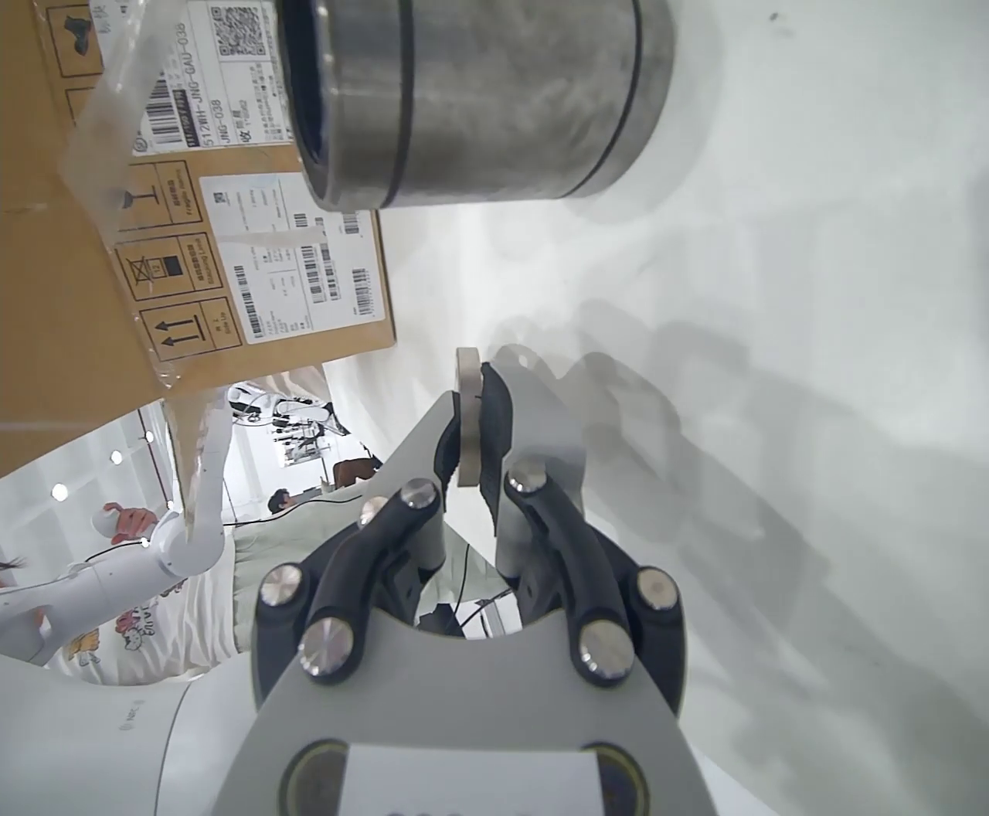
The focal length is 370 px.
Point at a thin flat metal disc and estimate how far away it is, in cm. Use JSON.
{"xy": [466, 387], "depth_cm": 11.8}
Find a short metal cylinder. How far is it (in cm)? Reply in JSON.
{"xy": [478, 99], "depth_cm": 6.7}
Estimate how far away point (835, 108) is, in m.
0.051
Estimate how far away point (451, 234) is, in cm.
17.7
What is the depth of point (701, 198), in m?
0.075
